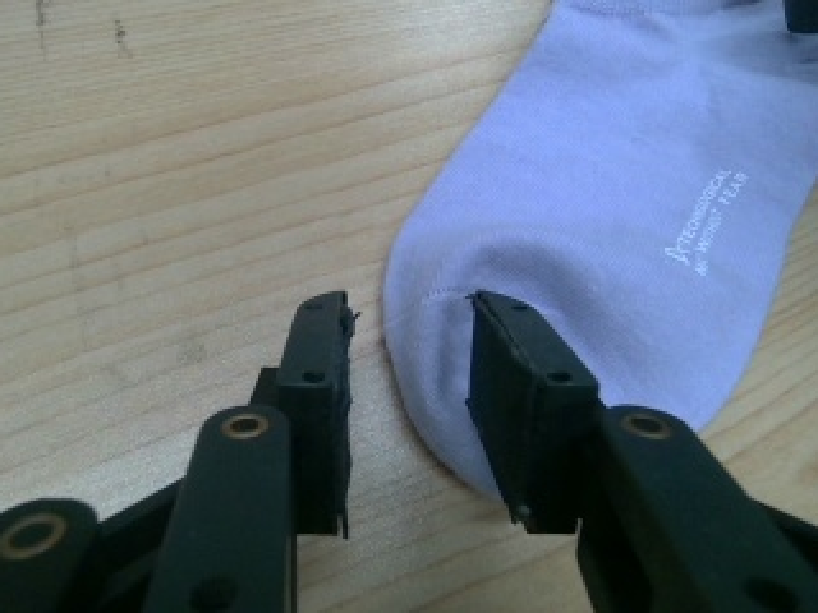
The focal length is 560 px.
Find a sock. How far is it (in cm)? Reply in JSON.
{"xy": [617, 195], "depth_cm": 13.0}
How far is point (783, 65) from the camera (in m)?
0.163
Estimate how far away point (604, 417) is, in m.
0.070
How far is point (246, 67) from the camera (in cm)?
15.6
